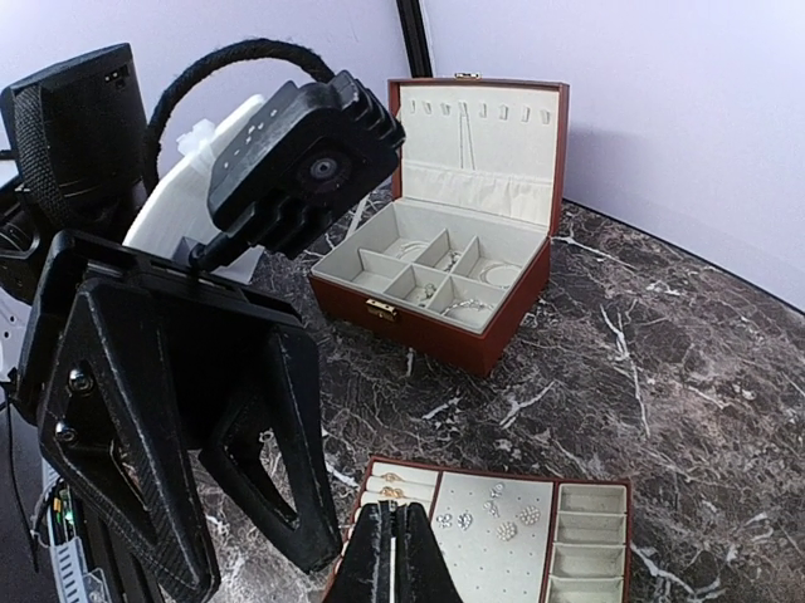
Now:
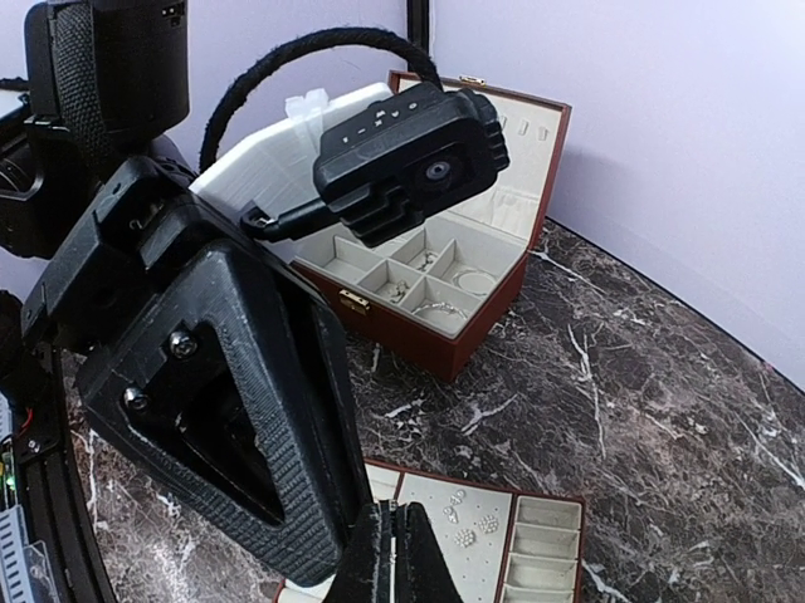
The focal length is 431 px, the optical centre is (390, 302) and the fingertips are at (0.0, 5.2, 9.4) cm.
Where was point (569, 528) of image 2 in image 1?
[615, 512]
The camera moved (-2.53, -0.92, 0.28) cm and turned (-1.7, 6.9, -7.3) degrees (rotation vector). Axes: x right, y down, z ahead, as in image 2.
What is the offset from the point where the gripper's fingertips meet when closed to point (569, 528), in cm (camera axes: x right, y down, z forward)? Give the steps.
In image 1: (615, 512)
Lens distortion: too large to triangulate
Estimated depth ≈ 28.3 cm
Right of the camera ≈ 13.8 cm
Down from the camera ≈ 17.5 cm
Offset = (right, down, depth) - fingertips = (13.8, 17.5, 28.3) - (0.0, 5.2, 9.4) = (13.8, 12.3, 18.9) cm
Is that point where the fingertips would close? no
